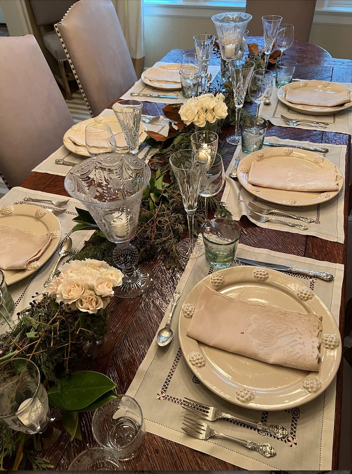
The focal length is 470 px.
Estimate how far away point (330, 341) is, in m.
0.81
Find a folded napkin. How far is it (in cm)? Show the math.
Pixel: (257, 330)
Endpoints: (194, 313), (318, 347)
Size in pixels = √((318 - 194)² + (347 - 313)²) = 129 px
Real size ≈ 22.7 cm
Depth = focal length × real size / size in pixels = 470 × 22.7 / 129 = 82.7 cm
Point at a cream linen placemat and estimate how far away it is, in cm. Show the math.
Pixel: (180, 384)
Endpoints: (144, 359), (333, 415)
Size in pixels = √((333 - 144)² + (415 - 359)²) = 197 px
Real size ≈ 31.9 cm
Depth = focal length × real size / size in pixels = 470 × 31.9 / 197 = 76.1 cm
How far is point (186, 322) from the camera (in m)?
0.86
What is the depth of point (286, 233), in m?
1.06
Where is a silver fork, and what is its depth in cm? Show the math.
Pixel: (220, 414)
Endpoints: (182, 405), (287, 433)
Size in pixels = √((287 - 182)² + (433 - 405)²) = 109 px
Real size ≈ 17.4 cm
Depth = focal length × real size / size in pixels = 470 × 17.4 / 109 = 75.0 cm
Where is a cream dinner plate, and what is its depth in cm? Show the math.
Pixel: (253, 371)
Endpoints: (203, 279), (307, 401)
Size in pixels = √((307 - 203)² + (401 - 279)²) = 160 px
Real size ≈ 27.0 cm
Depth = focal length × real size / size in pixels = 470 × 27.0 / 160 = 79.3 cm
